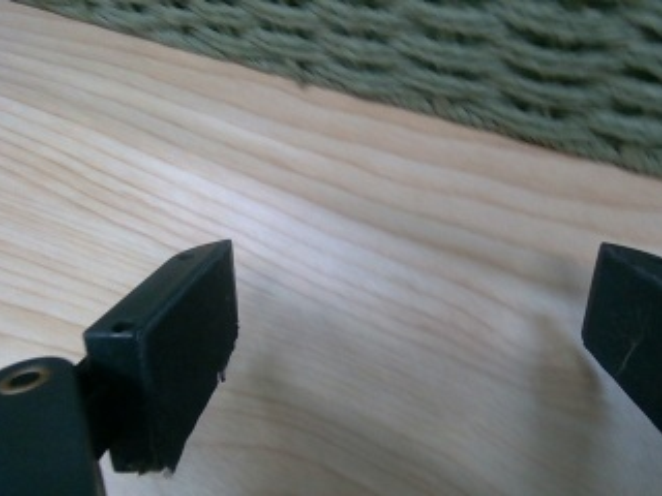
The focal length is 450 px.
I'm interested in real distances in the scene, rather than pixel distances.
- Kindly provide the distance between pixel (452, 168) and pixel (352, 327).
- 5.6 centimeters
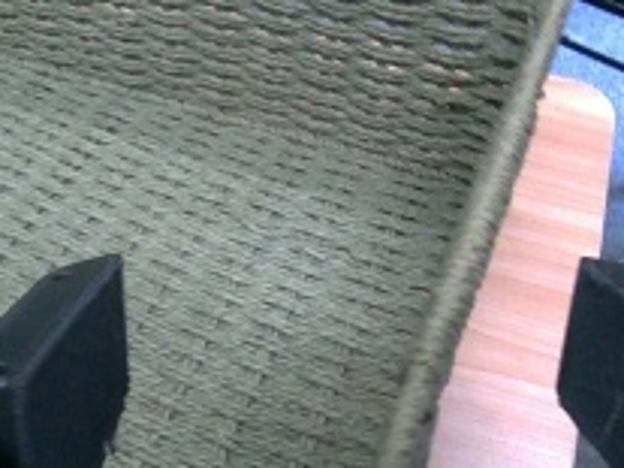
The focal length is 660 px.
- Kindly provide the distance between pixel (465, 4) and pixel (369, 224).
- 9.6 centimeters
